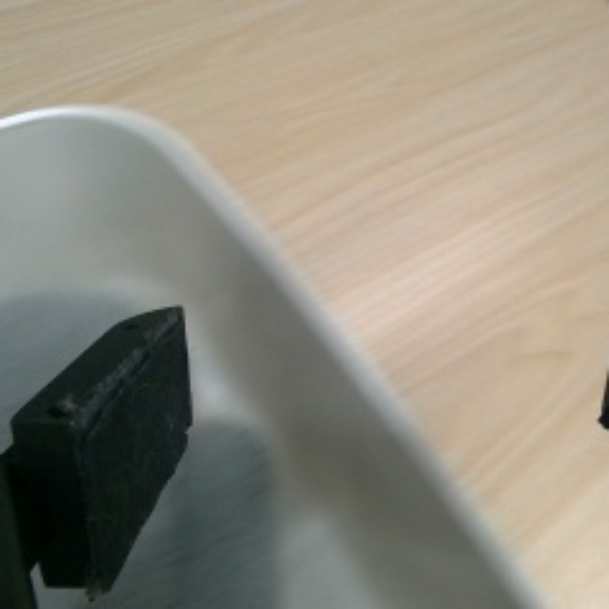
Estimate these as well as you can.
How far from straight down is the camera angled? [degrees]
28
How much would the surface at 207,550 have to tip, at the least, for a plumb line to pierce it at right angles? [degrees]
1
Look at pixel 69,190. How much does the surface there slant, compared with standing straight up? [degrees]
3
